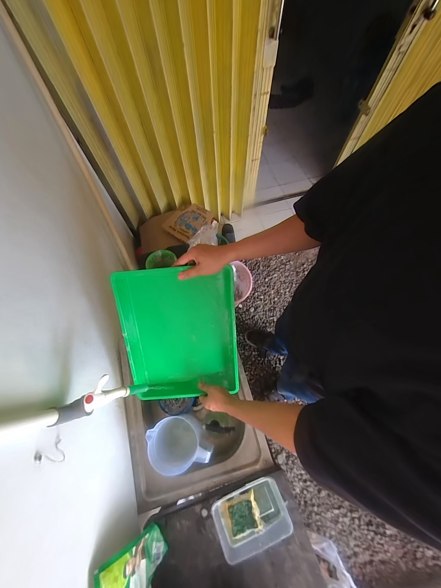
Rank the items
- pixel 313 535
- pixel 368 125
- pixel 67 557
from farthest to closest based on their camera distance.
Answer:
pixel 368 125 > pixel 313 535 > pixel 67 557

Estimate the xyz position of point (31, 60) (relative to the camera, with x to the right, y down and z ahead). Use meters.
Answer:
(-0.662, -0.822, 0.758)

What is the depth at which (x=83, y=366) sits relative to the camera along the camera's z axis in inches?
21.53

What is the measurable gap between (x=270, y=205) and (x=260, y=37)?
1.031 meters

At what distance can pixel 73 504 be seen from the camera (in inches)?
16.15

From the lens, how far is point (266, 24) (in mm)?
814

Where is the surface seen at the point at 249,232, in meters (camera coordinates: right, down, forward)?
(0.230, -0.502, 1.725)

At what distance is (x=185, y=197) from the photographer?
158.3 centimetres

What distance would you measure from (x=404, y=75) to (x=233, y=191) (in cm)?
107.7

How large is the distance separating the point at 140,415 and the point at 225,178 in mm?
1581

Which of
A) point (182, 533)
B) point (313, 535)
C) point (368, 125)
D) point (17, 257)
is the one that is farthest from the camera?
point (368, 125)

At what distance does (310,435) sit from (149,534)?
19.01 inches

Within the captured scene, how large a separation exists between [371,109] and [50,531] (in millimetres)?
2092

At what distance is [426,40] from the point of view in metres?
1.008

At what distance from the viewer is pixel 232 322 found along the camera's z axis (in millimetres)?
575

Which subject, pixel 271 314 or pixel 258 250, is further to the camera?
pixel 271 314

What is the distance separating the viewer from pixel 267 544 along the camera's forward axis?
0.493m

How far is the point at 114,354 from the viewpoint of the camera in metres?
0.723

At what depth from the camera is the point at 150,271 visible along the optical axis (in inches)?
20.95

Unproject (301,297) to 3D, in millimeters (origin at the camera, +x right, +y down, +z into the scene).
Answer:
(204, 6, 535)

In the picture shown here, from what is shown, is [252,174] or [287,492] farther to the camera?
[252,174]

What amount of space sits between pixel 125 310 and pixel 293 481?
1.281 metres

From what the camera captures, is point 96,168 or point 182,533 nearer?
point 182,533
